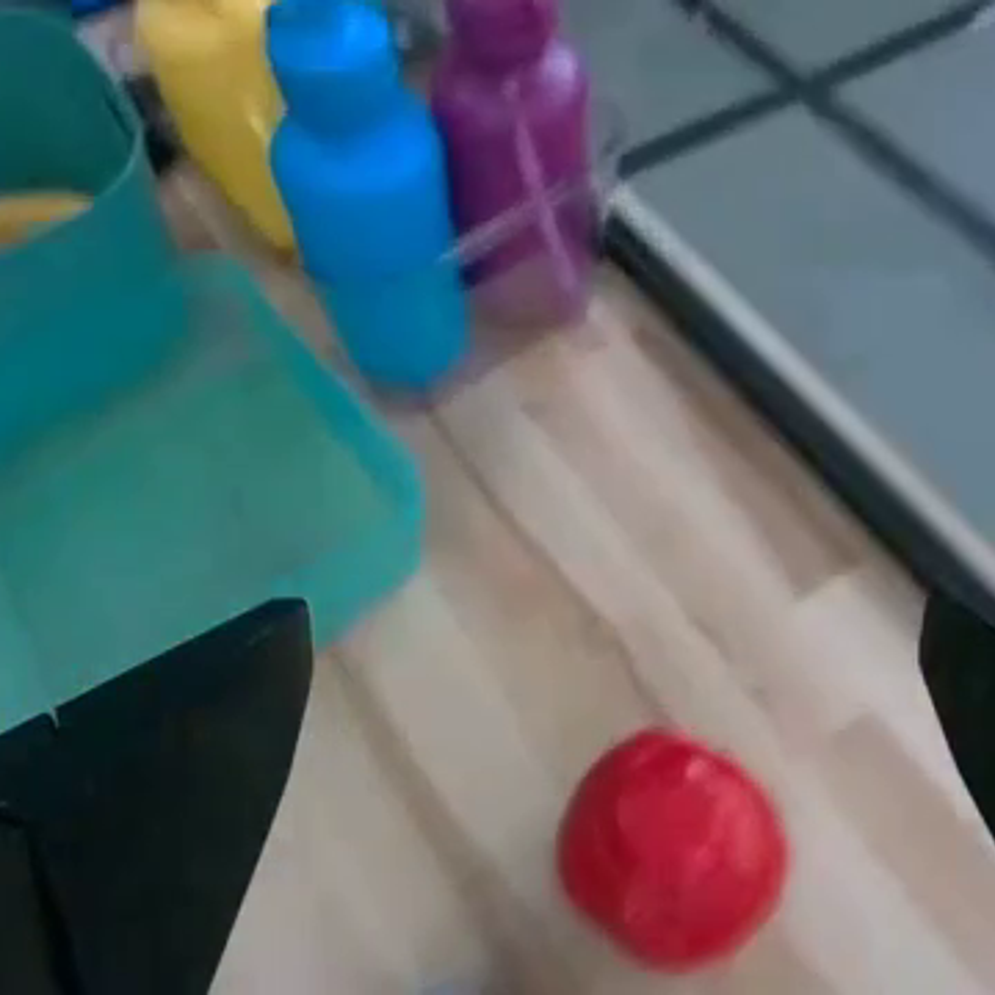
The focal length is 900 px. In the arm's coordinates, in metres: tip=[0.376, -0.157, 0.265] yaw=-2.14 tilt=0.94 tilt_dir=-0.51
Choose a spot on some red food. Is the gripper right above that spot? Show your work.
Red food: at (673, 838)
Where the gripper would land: (631, 908)
Error right in the picture ≈ 0.014 m
Error up in the picture ≈ 0.019 m
Picture right, in the arm's axes = (cos(yaw), sin(yaw)) = (cos(-2.14), sin(-2.14)) = (-0.539, -0.842)
Picture up, in the arm's axes = (-sin(yaw), cos(yaw)) = (0.842, -0.539)
Move = error right * picture right + error up * picture up = 0.014 * (-0.539, -0.842) + 0.019 * (0.842, -0.539) = (0.008, -0.022) m
Goal = tip + move = (0.376, -0.157) + (0.008, -0.022) = (0.384, -0.179) m
Length of the move = sqrt(0.008^2 + (-0.022)^2) = 0.023 m
Lined up (within 0.02 m)? 0.023 >= 0.02, so no
